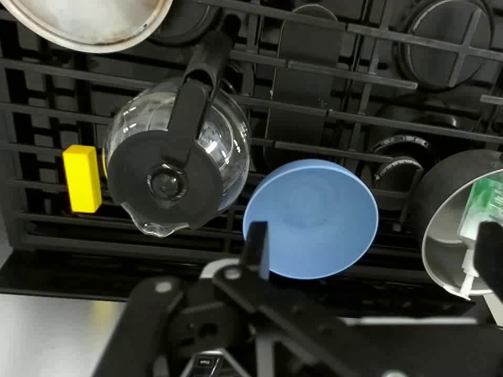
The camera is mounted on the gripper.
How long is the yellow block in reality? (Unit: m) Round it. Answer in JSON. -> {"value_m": 0.08}
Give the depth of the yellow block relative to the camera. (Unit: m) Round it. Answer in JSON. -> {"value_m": 0.47}
